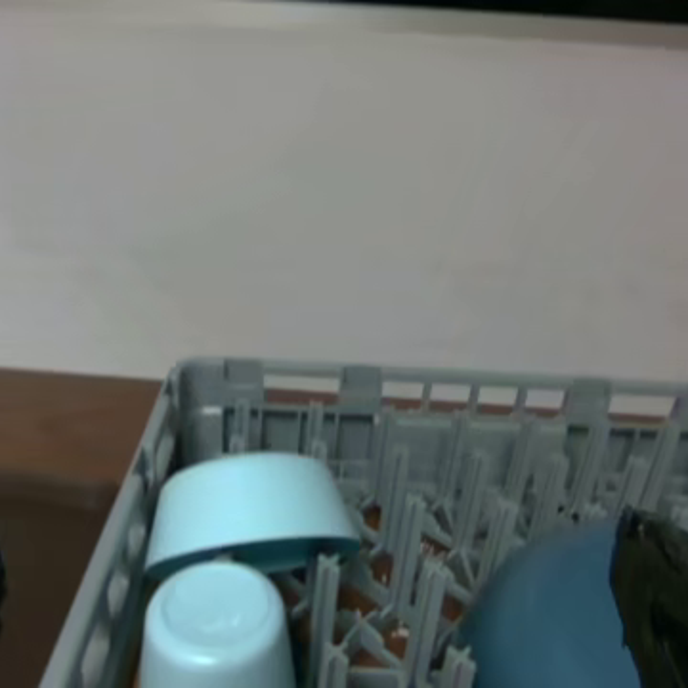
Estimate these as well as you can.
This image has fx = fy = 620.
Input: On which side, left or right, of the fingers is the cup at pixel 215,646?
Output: left
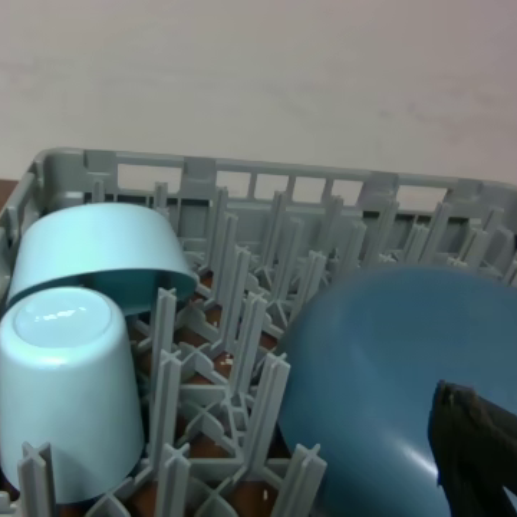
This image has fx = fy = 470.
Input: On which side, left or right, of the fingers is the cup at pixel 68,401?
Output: left
